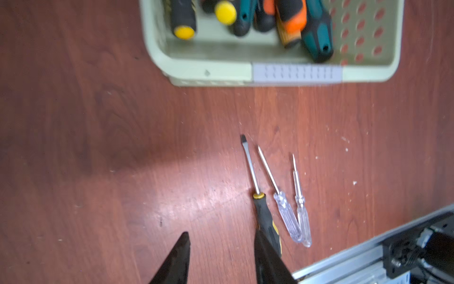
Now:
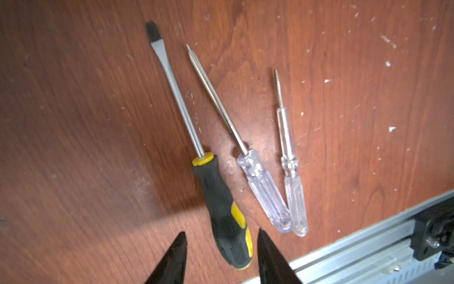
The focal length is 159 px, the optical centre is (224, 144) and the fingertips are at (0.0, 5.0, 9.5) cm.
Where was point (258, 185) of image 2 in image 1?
[284, 211]
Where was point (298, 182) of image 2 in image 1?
[305, 211]
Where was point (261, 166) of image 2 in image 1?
[286, 200]
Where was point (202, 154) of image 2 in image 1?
[258, 192]
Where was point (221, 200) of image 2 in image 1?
[267, 218]
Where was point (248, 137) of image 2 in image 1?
[279, 185]
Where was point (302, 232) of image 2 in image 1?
[308, 244]
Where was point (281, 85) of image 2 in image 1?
[295, 159]
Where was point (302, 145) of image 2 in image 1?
[306, 190]
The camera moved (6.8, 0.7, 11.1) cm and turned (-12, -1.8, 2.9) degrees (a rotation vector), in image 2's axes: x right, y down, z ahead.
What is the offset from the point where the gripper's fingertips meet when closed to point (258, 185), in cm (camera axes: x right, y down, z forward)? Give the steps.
Match in image 1: (284, 211)
Lens distortion: small
Corrected for the turn = (284, 211) rotated by (12, 1.8, -2.9) degrees = (288, 172)
Disparity in x = 288 − 258 = 30 px
Pixels from centre = 288 − 224 = 64 px
Depth = (focal length × move right − pixels from centre × move ahead) / disparity = (159 × 6.8 − 64 × 11.1) / 30 = (1081.2 − 710.4) / 30 = 370.8 / 30 = 12.4 cm
Right of the camera ≈ 2.6 cm
Down from the camera ≈ 3.0 cm
Offset = (right, down, depth) − fingertips = (2.6, 3.0, 12.4) − (0.0, 5.0, 9.5) = (2.6, -2.0, 2.9) cm
If I closed now, would that point be between the fingertips? no
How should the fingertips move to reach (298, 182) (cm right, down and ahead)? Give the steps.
Match in image 1: (305, 211)
Lens distortion: small
Corrected for the turn = (305, 211) rotated by (12, 1.8, -2.9) degrees = (309, 171)
Disparity in x = 309 − 298 = 11 px
Pixels from centre = 309 − 224 = 85 px
Depth = (focal length × move right − pixels from centre × move ahead) / disparity = (159 × 6.8 − 85 × 11.1) / 11 = (1081.2 − 943.5) / 11 = 137.7 / 11 = 12.5 cm
Right of the camera ≈ 5.8 cm
Down from the camera ≈ 2.8 cm
Offset = (right, down, depth) − fingertips = (5.8, 2.8, 12.5) − (0.0, 5.0, 9.5) = (5.8, -2.2, 3.0) cm
If I closed now, would that point be between the fingertips? no
